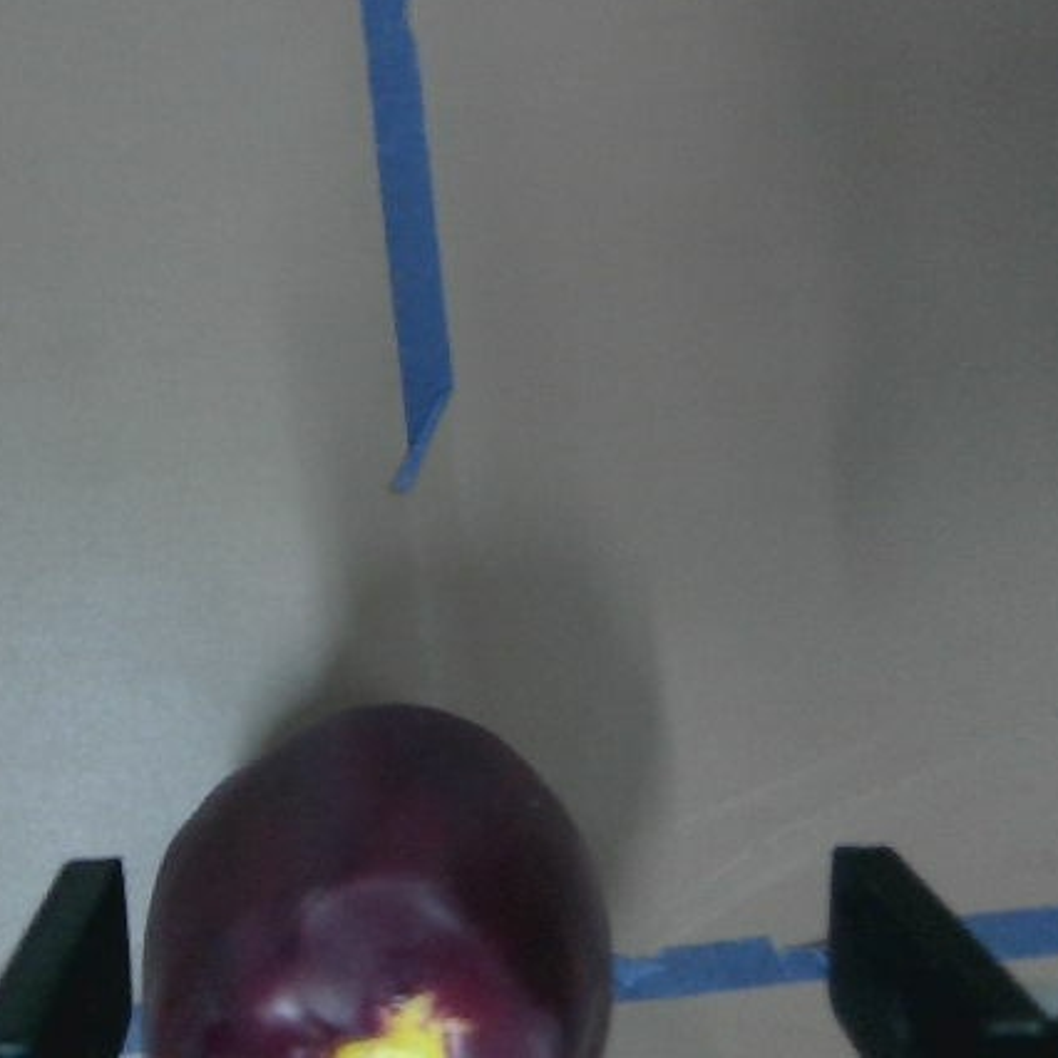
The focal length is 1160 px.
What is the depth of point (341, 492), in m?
0.22
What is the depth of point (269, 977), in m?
0.16
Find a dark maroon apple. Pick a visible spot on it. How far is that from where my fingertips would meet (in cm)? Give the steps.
Where the fingertips would meet: pixel (470, 877), depth ≈ 16.0 cm
Dark maroon apple: pixel (383, 895), depth ≈ 16.0 cm
Ahead = object depth - fingertip depth = 16.0 - 16.0 = 0.0 cm
Right of the fingertips ≈ -1.2 cm
Down from the fingertips ≈ 0.2 cm
Straight-line distance = √(ahead² + right² + down²) = √(0.0² + (-1.2)² + 0.2²) = 1.2 cm
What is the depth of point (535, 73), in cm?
21.9
